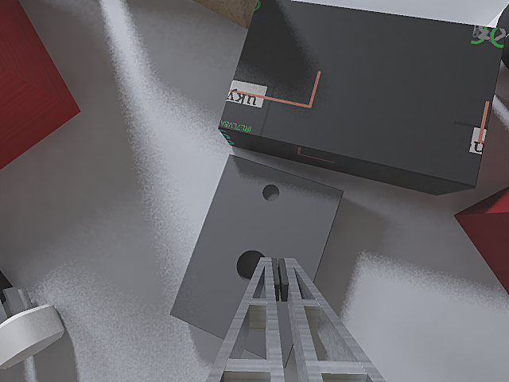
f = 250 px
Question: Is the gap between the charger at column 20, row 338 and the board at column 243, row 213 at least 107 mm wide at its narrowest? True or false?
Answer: False.

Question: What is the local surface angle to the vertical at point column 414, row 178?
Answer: 0°.

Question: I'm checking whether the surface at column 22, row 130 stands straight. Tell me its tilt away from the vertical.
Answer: 0°.

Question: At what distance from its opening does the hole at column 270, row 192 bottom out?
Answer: 3 mm.

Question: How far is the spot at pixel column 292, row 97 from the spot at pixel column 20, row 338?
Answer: 195 mm.

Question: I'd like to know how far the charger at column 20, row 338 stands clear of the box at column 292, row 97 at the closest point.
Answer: 151 mm.

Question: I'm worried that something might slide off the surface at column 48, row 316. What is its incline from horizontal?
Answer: 90°.

